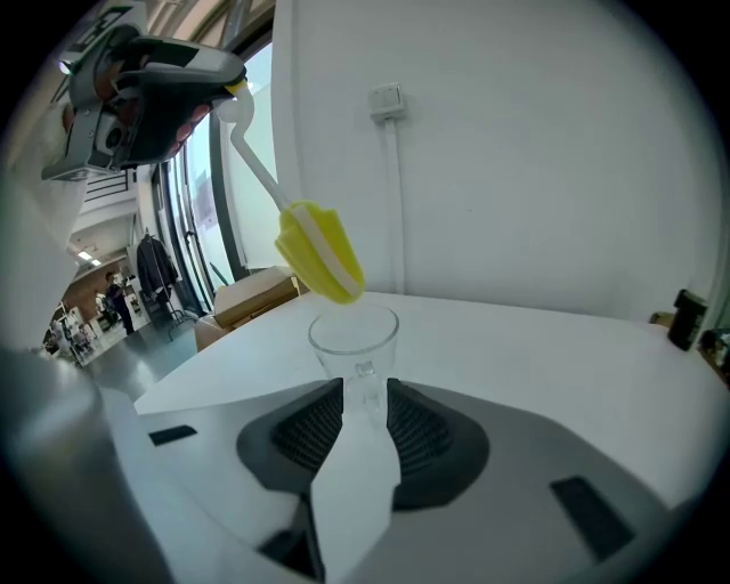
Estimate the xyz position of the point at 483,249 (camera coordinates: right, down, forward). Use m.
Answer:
(0.286, -0.111, 0.357)

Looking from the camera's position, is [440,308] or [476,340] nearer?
[476,340]

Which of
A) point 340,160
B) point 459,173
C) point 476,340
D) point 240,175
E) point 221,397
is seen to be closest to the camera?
point 221,397

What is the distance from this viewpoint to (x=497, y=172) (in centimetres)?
27.6

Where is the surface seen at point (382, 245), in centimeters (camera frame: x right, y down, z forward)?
(5.1, -13.2, 44.6)

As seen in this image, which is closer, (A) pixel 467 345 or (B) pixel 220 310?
(A) pixel 467 345

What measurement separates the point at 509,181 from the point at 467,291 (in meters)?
0.284

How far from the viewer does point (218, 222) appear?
1.005 meters

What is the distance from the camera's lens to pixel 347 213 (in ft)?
1.450

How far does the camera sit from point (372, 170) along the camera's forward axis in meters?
0.374

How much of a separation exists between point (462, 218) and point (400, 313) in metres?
0.266

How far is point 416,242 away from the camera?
41.3cm

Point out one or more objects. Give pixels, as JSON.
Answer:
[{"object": "clear glass cup", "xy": [354, 337]}]

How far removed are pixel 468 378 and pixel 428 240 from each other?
0.324 metres

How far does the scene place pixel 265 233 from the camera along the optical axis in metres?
0.970

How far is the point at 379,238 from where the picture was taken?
442mm

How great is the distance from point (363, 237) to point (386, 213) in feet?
0.292

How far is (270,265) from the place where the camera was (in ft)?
3.507
